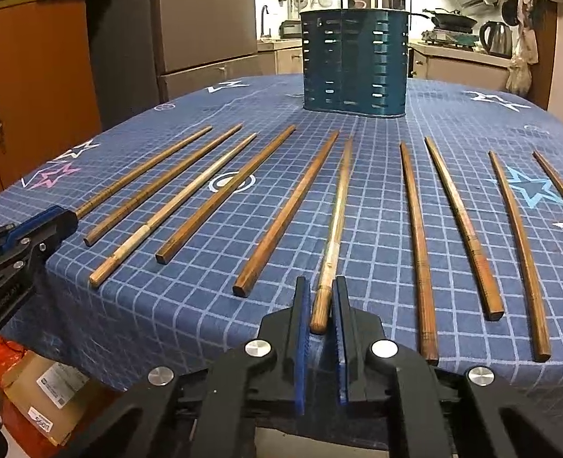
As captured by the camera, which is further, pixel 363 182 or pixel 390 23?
pixel 390 23

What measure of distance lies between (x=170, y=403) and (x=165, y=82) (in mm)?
934

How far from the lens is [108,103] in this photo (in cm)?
93.4

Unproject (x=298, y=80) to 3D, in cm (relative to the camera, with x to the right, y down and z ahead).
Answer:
(3.3, -34.0, 67.2)

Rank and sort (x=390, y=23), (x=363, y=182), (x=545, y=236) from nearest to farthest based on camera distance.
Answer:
(x=545, y=236) → (x=363, y=182) → (x=390, y=23)

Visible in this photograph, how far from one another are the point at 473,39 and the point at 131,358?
7.500ft

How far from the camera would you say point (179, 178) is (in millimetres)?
258

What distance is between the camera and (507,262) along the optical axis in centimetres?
13.5

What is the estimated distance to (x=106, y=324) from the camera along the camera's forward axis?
0.16 metres

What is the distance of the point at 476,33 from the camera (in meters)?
1.61

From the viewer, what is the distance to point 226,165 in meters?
0.27

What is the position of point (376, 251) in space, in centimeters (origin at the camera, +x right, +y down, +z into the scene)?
(4.8, 1.2, 15.8)

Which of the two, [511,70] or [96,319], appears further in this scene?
[511,70]

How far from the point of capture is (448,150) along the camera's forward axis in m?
0.27

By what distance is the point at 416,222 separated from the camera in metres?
0.17

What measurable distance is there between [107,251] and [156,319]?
0.227ft

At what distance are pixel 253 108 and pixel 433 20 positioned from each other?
6.976 ft

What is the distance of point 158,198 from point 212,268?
0.337 feet

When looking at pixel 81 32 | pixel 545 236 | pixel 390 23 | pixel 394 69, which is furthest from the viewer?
pixel 81 32

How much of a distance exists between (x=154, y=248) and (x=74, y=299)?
66mm

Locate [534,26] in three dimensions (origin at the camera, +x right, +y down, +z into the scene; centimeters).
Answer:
(111.2, -89.8, 85.0)

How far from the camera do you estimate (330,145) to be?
0.28 m
